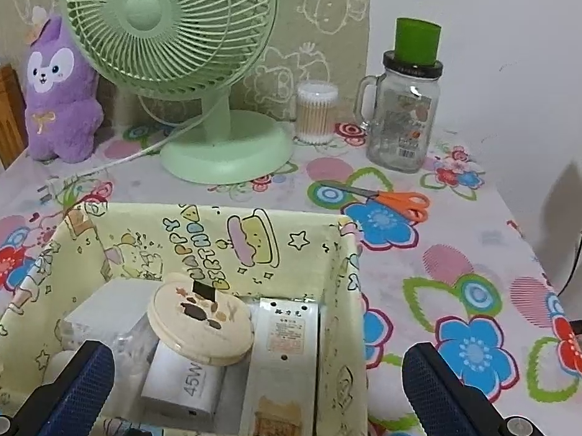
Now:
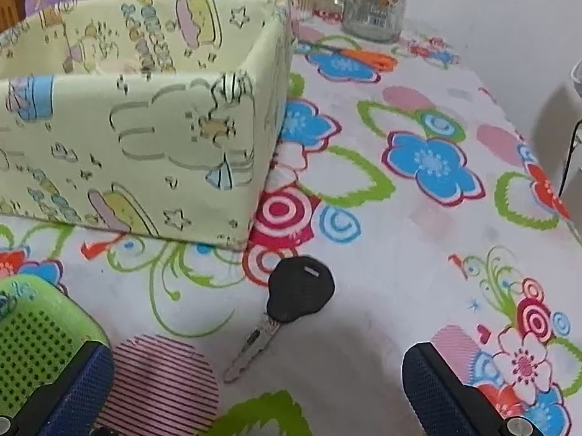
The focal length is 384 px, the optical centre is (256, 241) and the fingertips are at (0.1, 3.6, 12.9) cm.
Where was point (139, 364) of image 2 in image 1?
out of view
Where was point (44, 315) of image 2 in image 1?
out of view
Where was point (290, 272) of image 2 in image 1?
out of view
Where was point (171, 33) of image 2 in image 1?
[222, 251]
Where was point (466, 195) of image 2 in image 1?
[503, 384]
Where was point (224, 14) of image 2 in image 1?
[282, 237]
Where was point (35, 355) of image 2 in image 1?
out of view
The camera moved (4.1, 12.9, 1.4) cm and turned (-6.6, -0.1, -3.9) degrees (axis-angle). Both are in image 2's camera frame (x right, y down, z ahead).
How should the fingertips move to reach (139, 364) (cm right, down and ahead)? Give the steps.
In image 1: out of view, so can't triangulate
Estimated depth ≈ 15.9 cm
Right of the camera ≈ -5.2 cm
Down from the camera ≈ 5.5 cm
From the fingertips = (right, down, depth) − fingertips = (-5.2, 5.5, 15.9) − (0.1, 3.6, 12.9) = (-5.3, 1.9, 3.0) cm
Is that point where the fingertips would close? no
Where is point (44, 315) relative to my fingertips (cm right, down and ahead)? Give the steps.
In image 1: out of view, so can't triangulate
Estimated depth ≈ 16.3 cm
Right of the camera ≈ -10.3 cm
Down from the camera ≈ 3.6 cm
From the fingertips = (right, down, depth) − fingertips = (-10.3, 3.6, 16.3) − (0.1, 3.6, 12.9) = (-10.4, 0.0, 3.4) cm
Is that point where the fingertips would close? no
